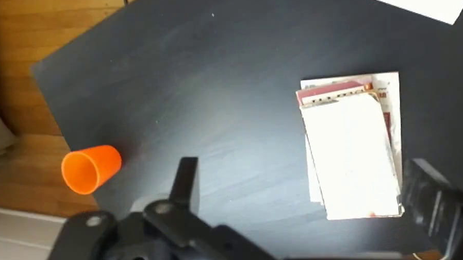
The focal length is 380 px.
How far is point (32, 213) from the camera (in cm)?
147.9
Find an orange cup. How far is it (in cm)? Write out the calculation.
Pixel: (89, 165)
Edges: (67, 184), (111, 146)
Size in pixels = sqrt((111 - 67)**2 + (184 - 146)**2) = 58 px
True size ~ 10.0 cm
Distance from the camera = focal length * true size / size in pixels = 380 * 10.0 / 58 = 65.5 cm
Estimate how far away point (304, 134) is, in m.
0.593
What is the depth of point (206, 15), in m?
0.601
